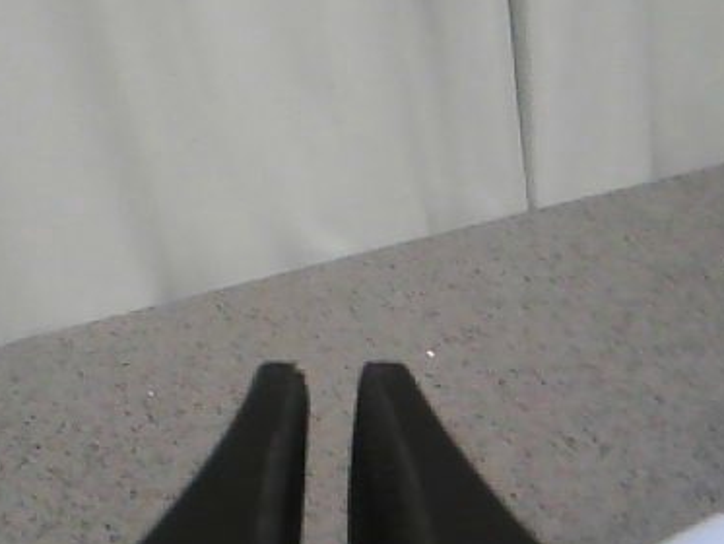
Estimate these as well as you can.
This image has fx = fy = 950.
Judging from the image, how far is the surface at column 701, row 354 from the surface at column 441, row 195, in inches?
approximately 7.8 inches
Tell me: the surface at column 92, row 96 or the surface at column 622, row 76, which is nearer the camera?
the surface at column 92, row 96
Estimate the camera's range to the surface at column 701, row 354. Give it in inches.
approximately 20.4 inches
